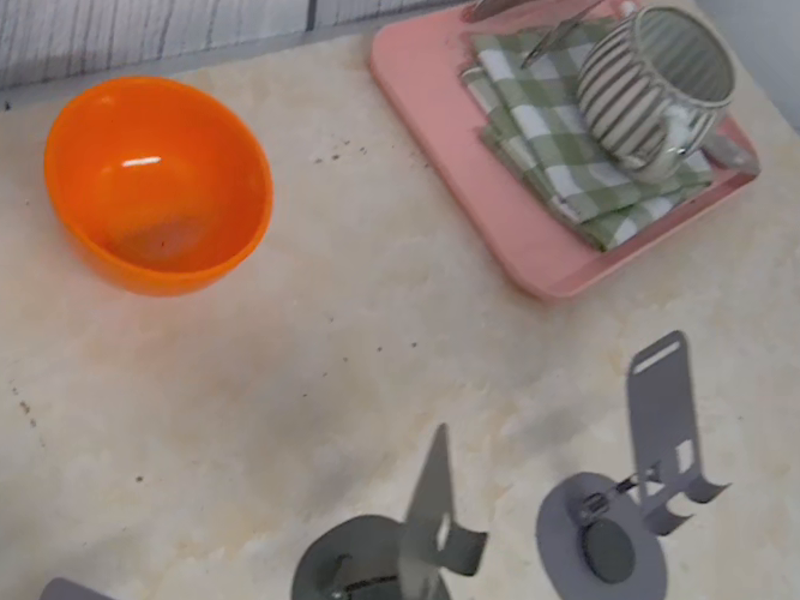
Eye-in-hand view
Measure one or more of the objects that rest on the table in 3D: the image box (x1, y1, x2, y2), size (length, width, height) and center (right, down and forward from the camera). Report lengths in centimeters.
orange bowl: [44, 76, 273, 296], [10.2, 9.6, 5.4], [-12.4, -5.0, 40.5] cm

